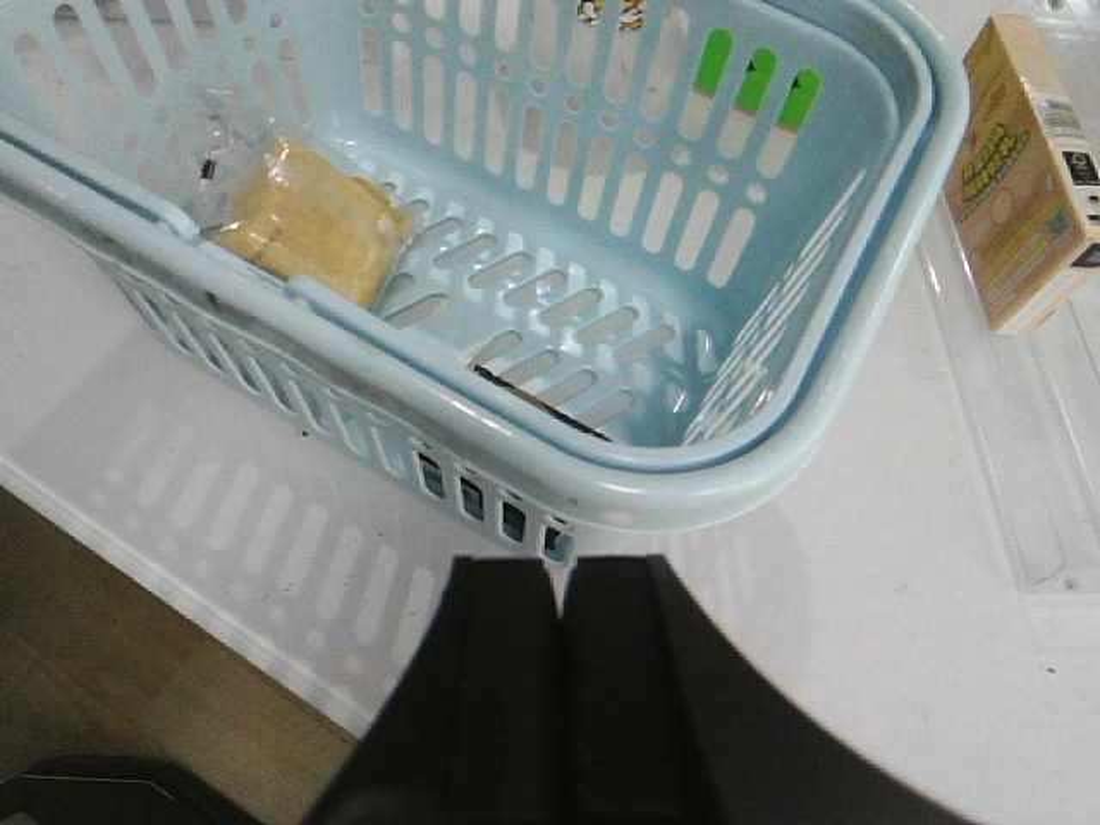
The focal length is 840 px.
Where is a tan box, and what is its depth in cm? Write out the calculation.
Position in the image: (1021, 184)
Opposite edges: (976, 40), (1063, 300)
Size in pixels = √((1063 − 976)² + (300 − 40)²) = 274 px
Physical size ≈ 15.5 cm
Distance = focal length × physical size ÷ size in pixels = 840 × 15.5 ÷ 274 = 47.5 cm
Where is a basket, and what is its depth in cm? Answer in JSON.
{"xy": [674, 207], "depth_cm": 42.0}
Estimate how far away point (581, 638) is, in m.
0.096
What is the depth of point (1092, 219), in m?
0.395
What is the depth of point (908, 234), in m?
0.251
